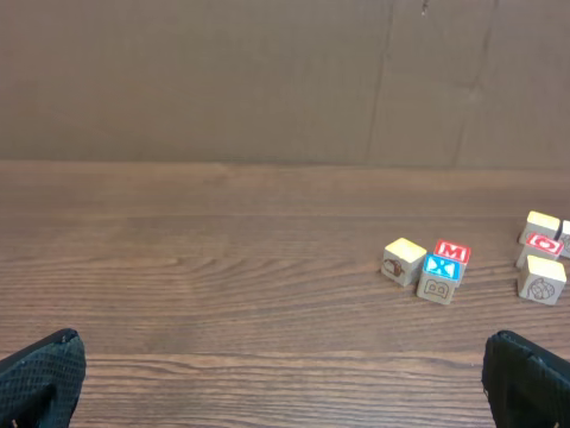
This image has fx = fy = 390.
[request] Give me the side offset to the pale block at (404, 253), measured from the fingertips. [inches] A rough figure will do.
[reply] right: 5
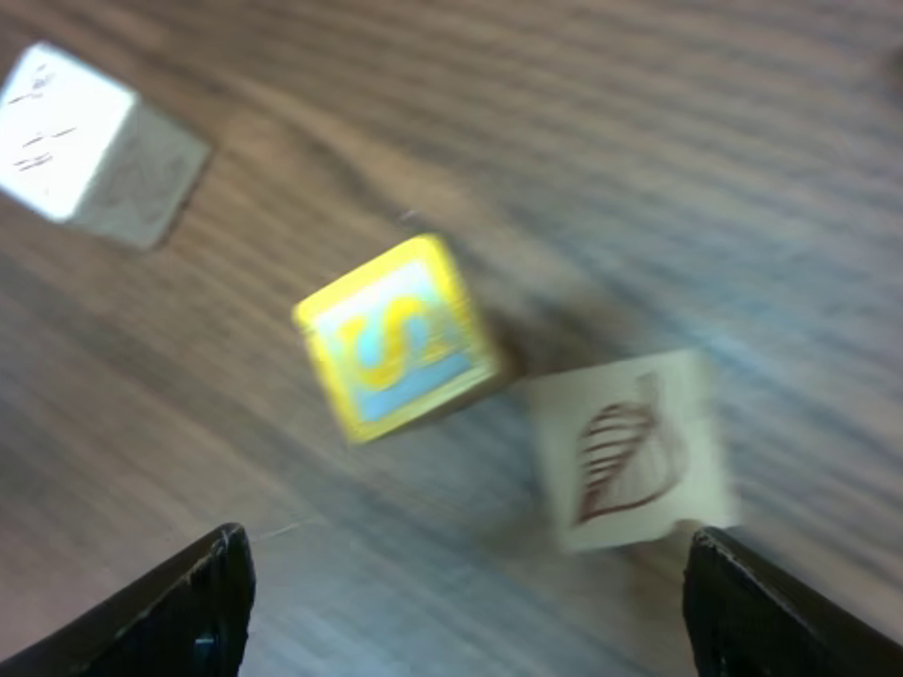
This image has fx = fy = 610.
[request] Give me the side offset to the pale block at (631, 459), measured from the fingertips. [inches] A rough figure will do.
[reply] right: 1
